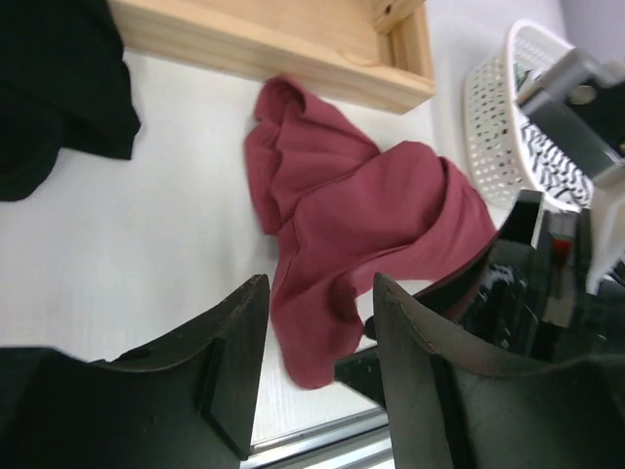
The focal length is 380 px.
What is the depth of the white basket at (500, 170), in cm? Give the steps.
True size ≈ 21.4 cm
Edge pixels: (489, 201), (528, 22)
Apparent size = √((528 − 489)² + (201 − 22)²) = 183 px
Distance = focal length × true size / apparent size = 380 × 21.4 / 183 = 44.4 cm
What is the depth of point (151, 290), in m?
0.274
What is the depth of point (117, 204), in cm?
27.1
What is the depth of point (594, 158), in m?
0.118
